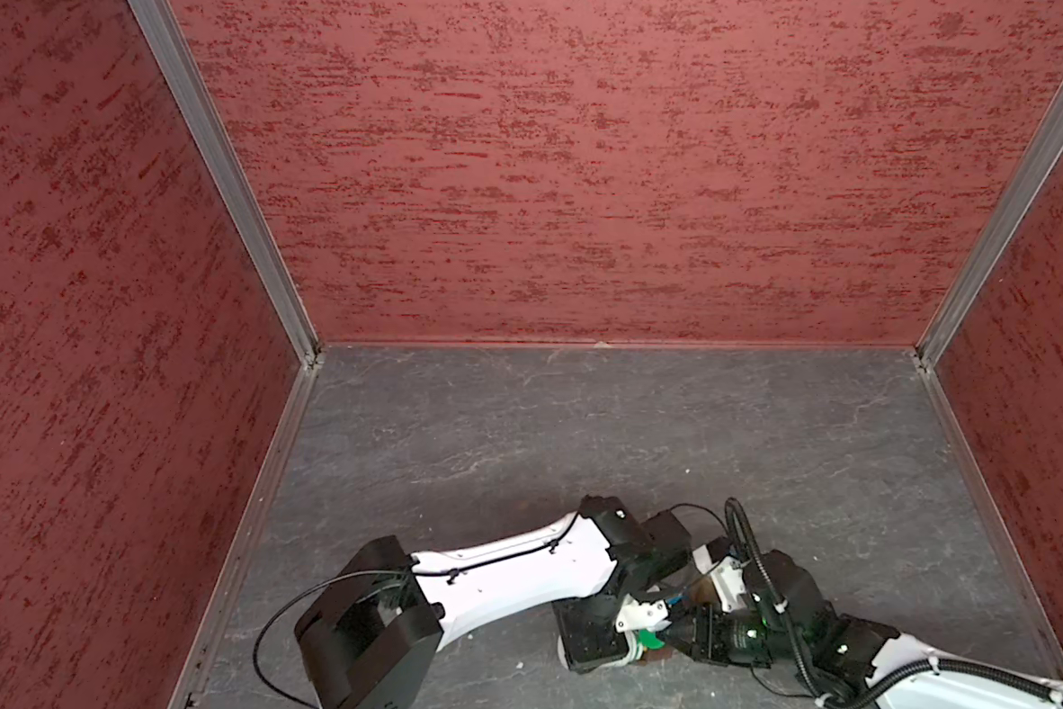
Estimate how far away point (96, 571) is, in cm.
74.7
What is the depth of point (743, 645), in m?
0.72
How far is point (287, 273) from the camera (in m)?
1.15
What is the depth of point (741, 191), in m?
1.01
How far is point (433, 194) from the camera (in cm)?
101.7
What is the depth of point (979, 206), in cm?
103.9
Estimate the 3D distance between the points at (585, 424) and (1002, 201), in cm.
74.7
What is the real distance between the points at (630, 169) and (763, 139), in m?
0.20
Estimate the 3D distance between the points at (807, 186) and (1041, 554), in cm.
65.9
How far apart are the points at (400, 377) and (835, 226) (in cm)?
80.0
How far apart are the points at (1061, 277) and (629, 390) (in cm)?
66.9
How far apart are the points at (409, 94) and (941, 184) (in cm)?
80.4
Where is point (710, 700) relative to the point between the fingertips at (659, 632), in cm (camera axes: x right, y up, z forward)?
6.7, -9.5, 2.1
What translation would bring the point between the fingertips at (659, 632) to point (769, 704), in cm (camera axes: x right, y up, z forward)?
14.4, -9.9, 1.8
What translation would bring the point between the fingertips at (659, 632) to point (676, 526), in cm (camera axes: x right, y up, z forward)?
0.5, 15.6, -12.2
